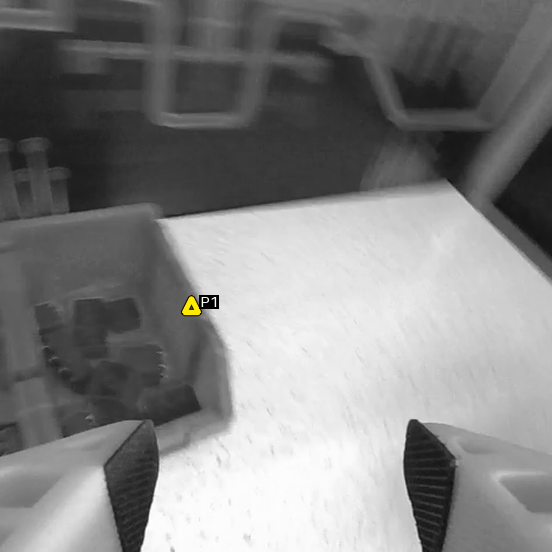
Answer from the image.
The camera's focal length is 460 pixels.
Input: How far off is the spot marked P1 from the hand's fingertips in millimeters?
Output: 333 mm
